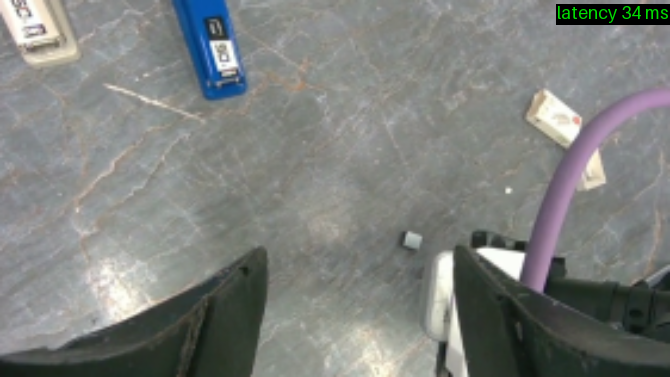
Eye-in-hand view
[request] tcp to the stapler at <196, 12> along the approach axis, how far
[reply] 7.8 inches
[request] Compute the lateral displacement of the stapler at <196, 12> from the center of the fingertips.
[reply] Left 4.3 inches
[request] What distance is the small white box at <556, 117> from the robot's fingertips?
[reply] 13.6 inches
